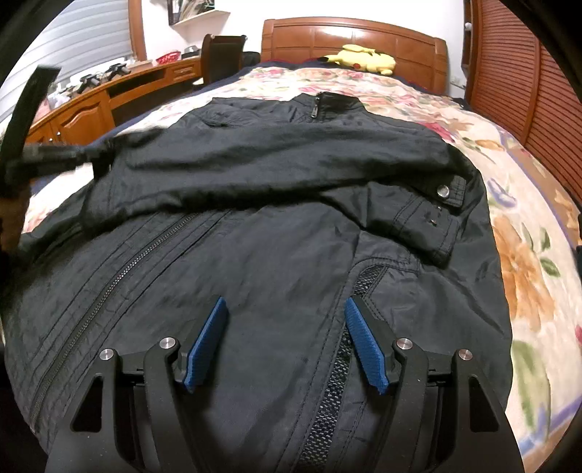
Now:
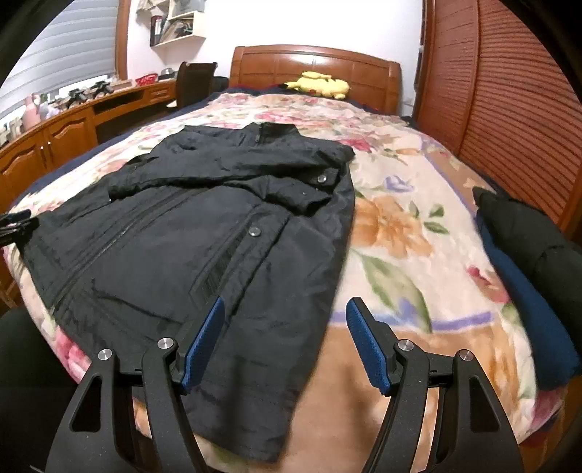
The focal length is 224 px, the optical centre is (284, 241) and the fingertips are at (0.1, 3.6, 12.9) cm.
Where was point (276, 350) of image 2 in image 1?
out of view
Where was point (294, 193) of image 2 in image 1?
[421, 222]
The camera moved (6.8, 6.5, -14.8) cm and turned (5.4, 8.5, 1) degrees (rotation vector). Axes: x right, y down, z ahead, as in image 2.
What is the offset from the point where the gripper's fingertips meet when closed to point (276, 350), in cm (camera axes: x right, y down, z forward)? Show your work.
Match in image 1: out of view, so can't triangulate
Depth by eye ≈ 14.4 cm
Right of the camera ≈ -0.6 cm
Down from the camera ≈ 7.7 cm
From the fingertips = (right, down, depth) − fingertips = (-0.6, 7.7, 14.4) − (0.1, 3.6, 12.9) = (-0.7, 4.1, 1.5) cm
Between the fingers? no
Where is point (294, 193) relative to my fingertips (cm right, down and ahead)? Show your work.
Match in image 1: (421, 222)
Lens distortion: too large to triangulate
Depth by eye ≈ 31.3 cm
Right of the camera = (x − centre x) × depth ÷ focal length = (294 − 284) × 31.3 ÷ 224 = 1.4 cm
Down from the camera = (y − centre y) × depth ÷ focal length = (193 − 241) × 31.3 ÷ 224 = -6.7 cm
From the fingertips = (right, down, depth) − fingertips = (1.4, -6.7, 31.3) − (0.1, 3.6, 12.9) = (1.3, -10.3, 18.4) cm
Between the fingers? no
